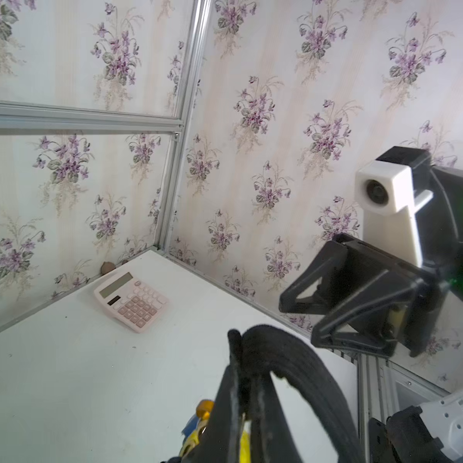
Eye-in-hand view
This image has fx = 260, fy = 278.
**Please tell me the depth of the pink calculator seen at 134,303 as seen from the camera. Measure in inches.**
24.7 inches

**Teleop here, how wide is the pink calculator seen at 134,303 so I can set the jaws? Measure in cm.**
10.8 centimetres

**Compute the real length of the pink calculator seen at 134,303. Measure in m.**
0.152 metres

